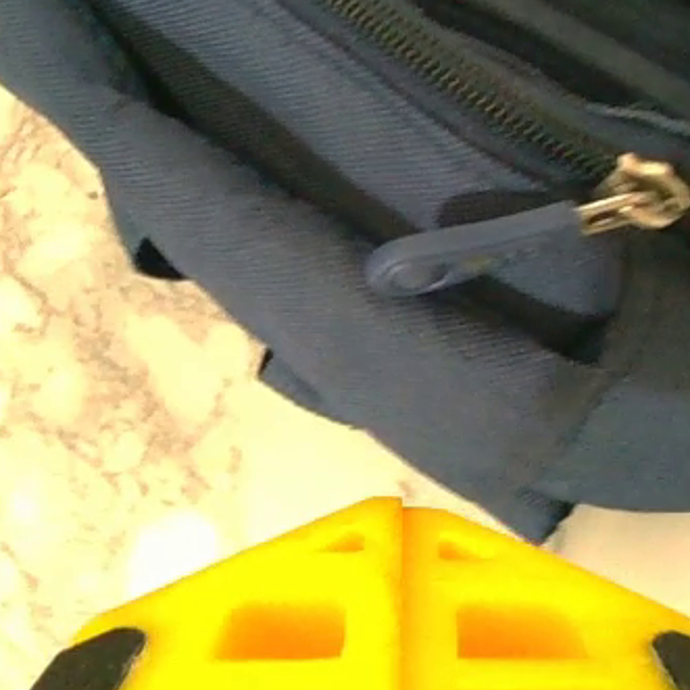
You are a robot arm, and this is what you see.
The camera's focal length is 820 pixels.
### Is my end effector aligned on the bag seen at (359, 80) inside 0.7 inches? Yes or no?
No.

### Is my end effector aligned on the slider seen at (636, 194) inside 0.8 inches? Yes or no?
No.

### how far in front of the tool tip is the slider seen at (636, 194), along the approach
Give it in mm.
35 millimeters.

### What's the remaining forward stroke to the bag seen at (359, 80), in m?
0.050 meters.

